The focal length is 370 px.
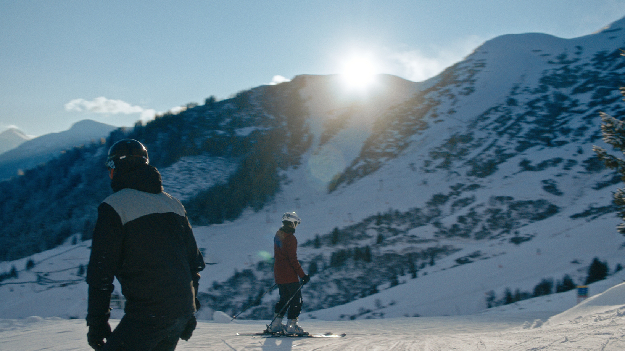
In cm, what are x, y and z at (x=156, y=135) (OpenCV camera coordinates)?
(-2202, -564, 5197)

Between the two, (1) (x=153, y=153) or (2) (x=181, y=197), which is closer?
(2) (x=181, y=197)

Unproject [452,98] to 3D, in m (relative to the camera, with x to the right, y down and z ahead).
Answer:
(18.68, -10.27, 50.20)

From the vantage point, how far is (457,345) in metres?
4.72

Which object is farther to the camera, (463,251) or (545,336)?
(463,251)

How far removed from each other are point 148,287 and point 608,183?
112 feet

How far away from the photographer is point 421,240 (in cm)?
2501

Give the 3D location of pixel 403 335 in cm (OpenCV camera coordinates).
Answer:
(161, 284, 652)

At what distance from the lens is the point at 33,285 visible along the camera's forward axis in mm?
22242

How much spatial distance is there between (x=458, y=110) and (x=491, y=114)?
4.30 m

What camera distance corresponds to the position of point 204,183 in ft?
138

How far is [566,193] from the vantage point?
27.6 m

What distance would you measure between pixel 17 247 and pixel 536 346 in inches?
1869

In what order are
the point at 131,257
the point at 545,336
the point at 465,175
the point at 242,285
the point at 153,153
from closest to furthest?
1. the point at 131,257
2. the point at 545,336
3. the point at 242,285
4. the point at 465,175
5. the point at 153,153

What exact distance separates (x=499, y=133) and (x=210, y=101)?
137 feet

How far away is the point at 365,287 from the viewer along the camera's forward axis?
67.5 feet

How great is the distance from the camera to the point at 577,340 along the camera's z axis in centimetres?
373

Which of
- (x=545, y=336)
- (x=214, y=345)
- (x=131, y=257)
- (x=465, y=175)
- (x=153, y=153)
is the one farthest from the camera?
(x=153, y=153)

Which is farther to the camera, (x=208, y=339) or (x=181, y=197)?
(x=181, y=197)

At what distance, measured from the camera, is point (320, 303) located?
1925cm

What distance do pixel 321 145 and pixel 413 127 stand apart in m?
11.9

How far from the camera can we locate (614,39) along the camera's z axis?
52655 millimetres

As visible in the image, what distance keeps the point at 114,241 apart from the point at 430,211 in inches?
1167
